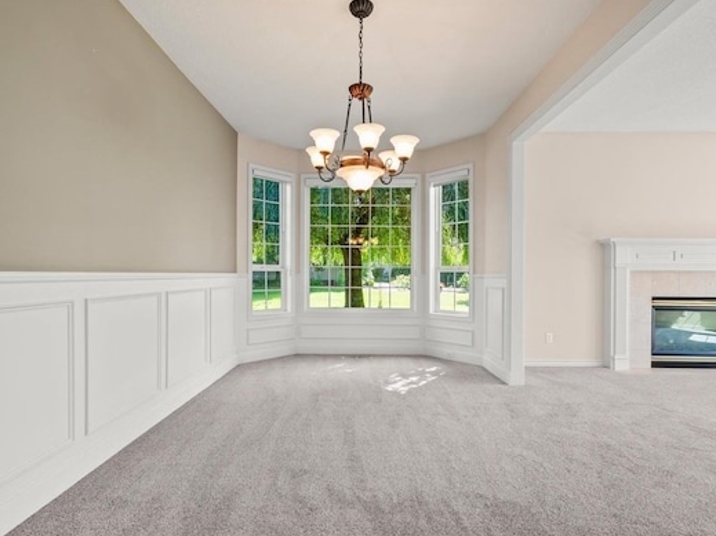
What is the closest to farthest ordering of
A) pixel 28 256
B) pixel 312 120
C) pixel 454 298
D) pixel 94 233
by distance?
pixel 28 256 < pixel 94 233 < pixel 312 120 < pixel 454 298

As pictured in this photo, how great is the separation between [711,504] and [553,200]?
3.75m

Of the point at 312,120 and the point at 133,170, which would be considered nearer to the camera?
the point at 133,170

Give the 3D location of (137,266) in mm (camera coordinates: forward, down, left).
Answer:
(2929, -7, 1529)

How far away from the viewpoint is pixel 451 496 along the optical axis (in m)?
2.02

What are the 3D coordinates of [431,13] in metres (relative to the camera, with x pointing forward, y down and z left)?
(2.71, -1.63, -0.47)

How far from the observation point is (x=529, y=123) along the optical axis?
378 cm

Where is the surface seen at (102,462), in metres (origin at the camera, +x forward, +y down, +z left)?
(2.40, 1.12, 1.46)

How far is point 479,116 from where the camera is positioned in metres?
4.52

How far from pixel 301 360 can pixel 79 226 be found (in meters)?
3.37

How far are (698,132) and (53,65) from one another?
6.30 metres

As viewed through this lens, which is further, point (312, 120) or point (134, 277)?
point (312, 120)

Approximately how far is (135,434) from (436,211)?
4.32 meters

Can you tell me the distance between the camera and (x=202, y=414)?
3264 mm

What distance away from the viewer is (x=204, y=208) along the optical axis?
4195 mm

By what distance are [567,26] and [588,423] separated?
110 inches

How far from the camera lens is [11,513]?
1.79 metres

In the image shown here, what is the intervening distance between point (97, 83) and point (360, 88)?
5.09 ft

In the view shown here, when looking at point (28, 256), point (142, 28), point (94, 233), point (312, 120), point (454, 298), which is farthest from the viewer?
point (454, 298)

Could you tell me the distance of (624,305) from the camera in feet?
16.1

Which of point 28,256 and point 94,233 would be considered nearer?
point 28,256

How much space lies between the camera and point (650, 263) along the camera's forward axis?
16.1 feet

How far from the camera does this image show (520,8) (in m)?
2.67
